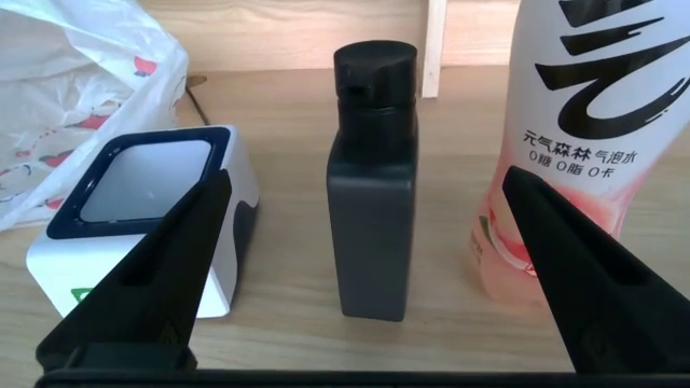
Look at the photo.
Is the white barcode scanner farther from the camera than the pink drink bottle at <577, 162>, or is it the other way around? Return JSON.
Answer: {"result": "white barcode scanner"}
How wide is the small black bottle at <373, 194> from the gripper's point of view? Report lengths in metres. Return JSON.
Answer: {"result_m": 0.033}
